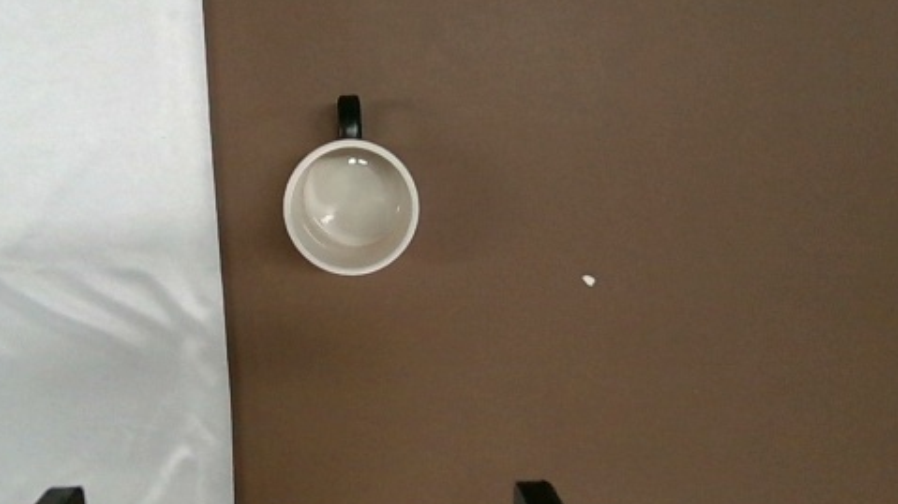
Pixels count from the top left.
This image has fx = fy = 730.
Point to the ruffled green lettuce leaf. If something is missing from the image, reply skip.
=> skip
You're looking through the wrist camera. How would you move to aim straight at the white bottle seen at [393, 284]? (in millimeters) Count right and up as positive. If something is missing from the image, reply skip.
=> skip
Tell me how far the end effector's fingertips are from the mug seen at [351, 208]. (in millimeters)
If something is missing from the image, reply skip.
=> 436
